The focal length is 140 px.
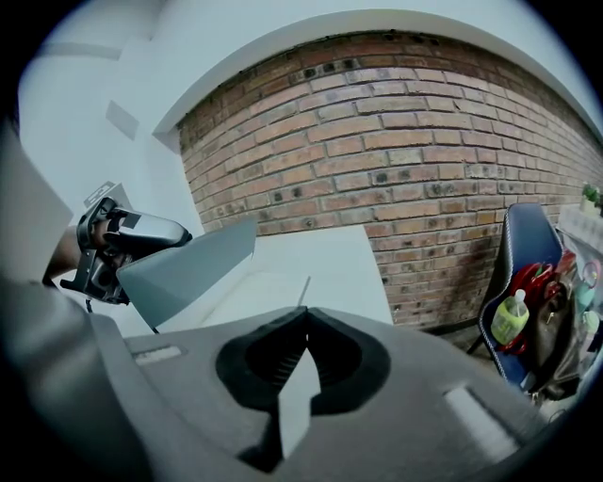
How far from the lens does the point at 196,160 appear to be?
57.2cm

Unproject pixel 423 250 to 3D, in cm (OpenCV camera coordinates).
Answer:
(46.6, 5.4, 45.3)

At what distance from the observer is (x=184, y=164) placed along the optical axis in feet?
1.973

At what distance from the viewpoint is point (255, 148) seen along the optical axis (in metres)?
0.483

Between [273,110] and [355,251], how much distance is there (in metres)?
0.551

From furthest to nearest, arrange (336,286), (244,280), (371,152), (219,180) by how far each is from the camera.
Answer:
1. (219,180)
2. (371,152)
3. (244,280)
4. (336,286)

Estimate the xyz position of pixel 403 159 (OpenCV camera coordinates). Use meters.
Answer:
(0.325, -0.249, 0.369)

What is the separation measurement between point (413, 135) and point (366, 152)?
0.561ft

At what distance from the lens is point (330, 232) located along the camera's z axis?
1.579 ft

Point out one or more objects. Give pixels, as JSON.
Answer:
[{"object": "white page", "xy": [292, 400]}]

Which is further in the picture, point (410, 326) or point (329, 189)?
point (410, 326)

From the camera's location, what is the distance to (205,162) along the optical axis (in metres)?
0.562

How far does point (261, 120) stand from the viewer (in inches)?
17.12

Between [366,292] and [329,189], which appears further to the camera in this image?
[329,189]

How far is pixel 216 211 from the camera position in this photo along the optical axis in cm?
64.7

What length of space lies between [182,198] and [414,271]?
1.160 meters

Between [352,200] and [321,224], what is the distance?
0.141 metres

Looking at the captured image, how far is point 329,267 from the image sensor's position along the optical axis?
295 millimetres
